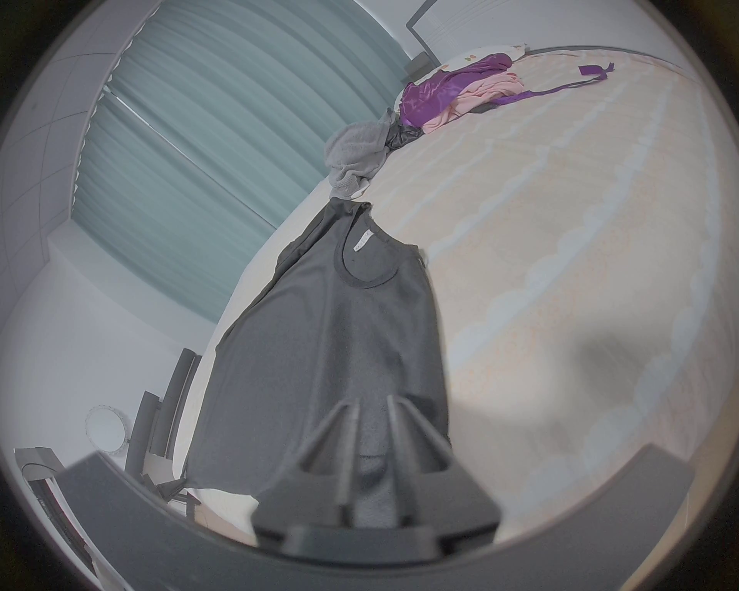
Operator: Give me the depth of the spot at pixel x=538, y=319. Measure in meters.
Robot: 0.080m
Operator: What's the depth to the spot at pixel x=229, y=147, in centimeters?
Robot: 108.0cm
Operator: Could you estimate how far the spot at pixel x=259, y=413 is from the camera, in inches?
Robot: 7.5in
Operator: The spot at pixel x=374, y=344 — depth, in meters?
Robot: 0.140m
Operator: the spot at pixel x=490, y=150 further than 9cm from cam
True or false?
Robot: true
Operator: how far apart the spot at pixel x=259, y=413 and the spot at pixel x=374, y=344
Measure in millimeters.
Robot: 171mm
